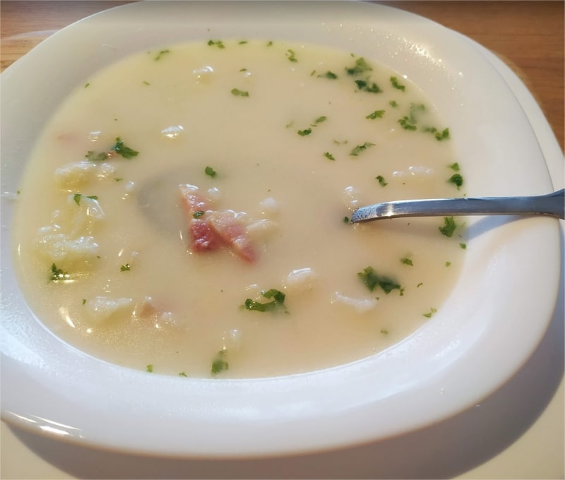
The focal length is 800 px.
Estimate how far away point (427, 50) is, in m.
0.336
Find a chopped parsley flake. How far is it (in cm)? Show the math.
Position in the image: (377, 281)
Edges: (357, 273), (400, 289)
Span in the image = sqrt((400 - 357)**2 + (289 - 273)**2) = 46 px
Real span ~ 1.5 cm
Depth = focal length * real span / span in the image = 800 * 1.5 / 46 = 26.1 cm
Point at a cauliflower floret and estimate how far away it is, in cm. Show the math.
Position in the image: (66, 248)
Edges: (36, 241), (97, 255)
Span in the image = sqrt((97 - 36)**2 + (255 - 241)**2) = 63 px
Real span ~ 2.1 cm
Depth = focal length * real span / span in the image = 800 * 2.1 / 63 = 26.7 cm
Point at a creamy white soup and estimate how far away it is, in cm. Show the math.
Position in the image: (237, 212)
Edges: (15, 229), (460, 194)
Span in the image = sqrt((460 - 15)**2 + (229 - 194)**2) = 446 px
Real span ~ 15.9 cm
Depth = focal length * real span / span in the image = 800 * 15.9 / 446 = 28.5 cm
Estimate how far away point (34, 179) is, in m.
0.290
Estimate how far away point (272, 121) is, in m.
0.320
